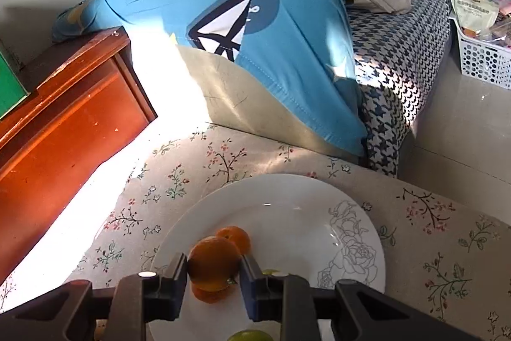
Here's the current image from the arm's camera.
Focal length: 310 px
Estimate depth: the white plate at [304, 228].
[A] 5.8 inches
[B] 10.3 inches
B
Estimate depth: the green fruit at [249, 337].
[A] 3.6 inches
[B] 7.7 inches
B
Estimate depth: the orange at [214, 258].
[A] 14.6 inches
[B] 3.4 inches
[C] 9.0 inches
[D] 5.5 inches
D
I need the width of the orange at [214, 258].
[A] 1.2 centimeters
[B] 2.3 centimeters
B
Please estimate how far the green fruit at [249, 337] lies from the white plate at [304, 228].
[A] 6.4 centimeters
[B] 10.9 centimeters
B
